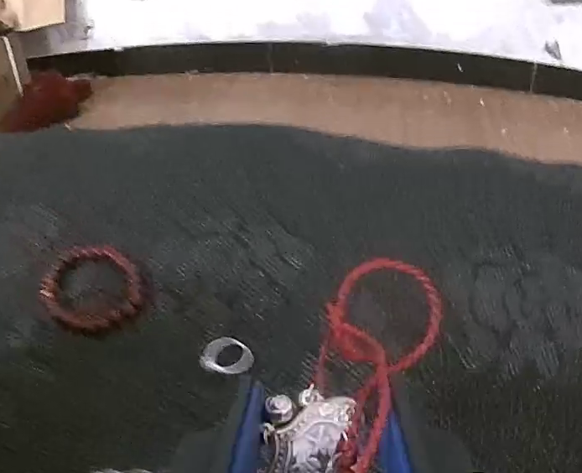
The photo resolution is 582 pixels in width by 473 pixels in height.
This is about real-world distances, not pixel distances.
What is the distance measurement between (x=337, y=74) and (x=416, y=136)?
40.6 cm

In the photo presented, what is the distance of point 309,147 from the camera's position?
374 millimetres

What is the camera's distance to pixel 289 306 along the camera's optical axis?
0.261 meters

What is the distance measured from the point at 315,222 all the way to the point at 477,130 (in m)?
1.077

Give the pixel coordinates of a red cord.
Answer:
(387,321)

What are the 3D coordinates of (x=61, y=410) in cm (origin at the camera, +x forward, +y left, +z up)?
(21.9, 11.1, -8.1)

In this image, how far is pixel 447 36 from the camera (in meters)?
1.362

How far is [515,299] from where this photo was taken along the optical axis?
25.3 cm

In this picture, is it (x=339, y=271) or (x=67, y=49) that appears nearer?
(x=339, y=271)

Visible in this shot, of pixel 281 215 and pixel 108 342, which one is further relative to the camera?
pixel 281 215

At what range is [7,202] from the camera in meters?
0.351

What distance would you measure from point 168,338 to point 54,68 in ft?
5.765

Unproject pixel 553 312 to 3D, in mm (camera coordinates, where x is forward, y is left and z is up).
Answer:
(245, -139, -39)

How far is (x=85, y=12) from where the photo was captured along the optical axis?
4.930 feet

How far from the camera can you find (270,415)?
0.119 m

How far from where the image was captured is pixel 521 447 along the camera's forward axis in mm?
191

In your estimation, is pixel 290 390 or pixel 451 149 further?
pixel 451 149

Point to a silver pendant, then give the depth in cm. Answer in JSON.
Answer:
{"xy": [307, 458], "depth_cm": 11.2}

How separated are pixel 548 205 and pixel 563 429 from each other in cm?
16.8
